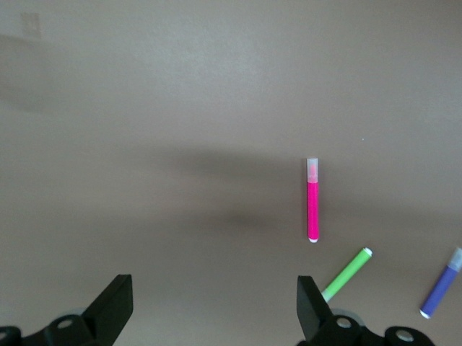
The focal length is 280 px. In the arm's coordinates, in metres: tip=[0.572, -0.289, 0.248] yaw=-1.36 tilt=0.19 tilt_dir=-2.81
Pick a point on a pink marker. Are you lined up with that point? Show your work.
Pink marker: at (312, 162)
Spot straight below the gripper: (222, 170)
Offset right in the image ≈ 0.132 m
Offset up in the image ≈ 0.011 m
Image right, in the arm's axes = (cos(yaw), sin(yaw)) = (cos(-1.36), sin(-1.36)) = (0.209, -0.978)
Image up, in the arm's axes = (-sin(yaw), cos(yaw)) = (0.978, 0.209)
Move = offset right · image right + offset up · image up = 0.132 · (0.209, -0.978) + 0.011 · (0.978, 0.209) = (0.038, -0.127) m
Target = tip + move = (0.572, -0.289) + (0.038, -0.127) = (0.610, -0.416) m
Length of the move = √(0.038² + (-0.127)²) = 0.133 m
Lined up (within 0.02 m)? 0.133 ≥ 0.02, so no
